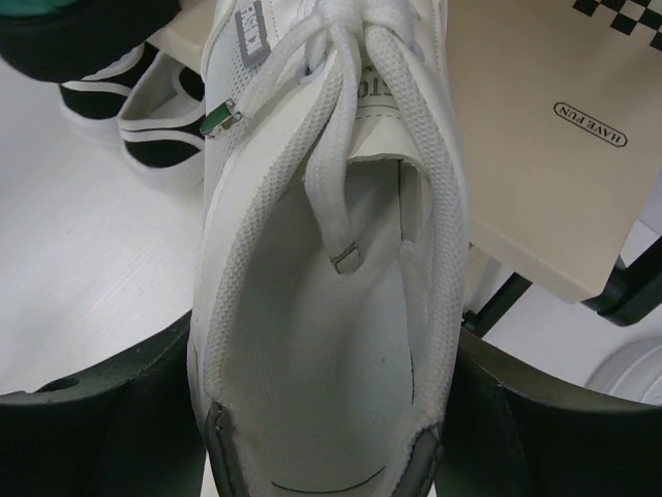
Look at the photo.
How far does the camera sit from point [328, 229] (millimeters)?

101 mm

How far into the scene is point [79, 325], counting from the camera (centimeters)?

40 cm

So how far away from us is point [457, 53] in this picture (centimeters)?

22 cm

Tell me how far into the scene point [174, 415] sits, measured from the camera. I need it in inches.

3 in

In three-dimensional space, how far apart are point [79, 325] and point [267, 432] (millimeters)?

377 mm

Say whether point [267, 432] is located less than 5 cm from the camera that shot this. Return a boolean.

False

